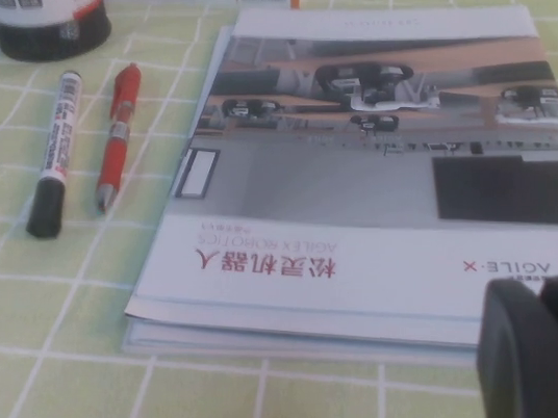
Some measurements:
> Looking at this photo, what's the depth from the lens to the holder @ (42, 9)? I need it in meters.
0.429 meters.
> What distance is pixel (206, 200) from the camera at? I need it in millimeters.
319 millimeters.
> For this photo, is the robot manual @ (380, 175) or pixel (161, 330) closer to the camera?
Pixel (161, 330).
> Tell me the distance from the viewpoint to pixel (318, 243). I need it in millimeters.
297 millimeters.
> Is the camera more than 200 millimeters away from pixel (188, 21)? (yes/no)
Yes.
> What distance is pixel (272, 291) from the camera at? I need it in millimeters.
277 millimeters.
